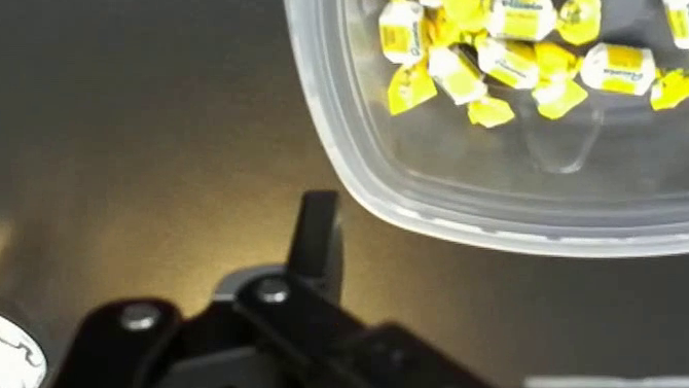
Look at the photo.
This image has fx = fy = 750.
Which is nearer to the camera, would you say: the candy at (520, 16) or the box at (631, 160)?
candy
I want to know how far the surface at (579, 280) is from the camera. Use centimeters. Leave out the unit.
36.2
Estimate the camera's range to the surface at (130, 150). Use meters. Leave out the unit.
0.360
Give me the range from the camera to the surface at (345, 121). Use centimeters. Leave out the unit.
24.7
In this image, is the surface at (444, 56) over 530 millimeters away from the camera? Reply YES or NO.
NO.
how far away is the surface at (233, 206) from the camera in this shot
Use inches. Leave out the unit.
14.6
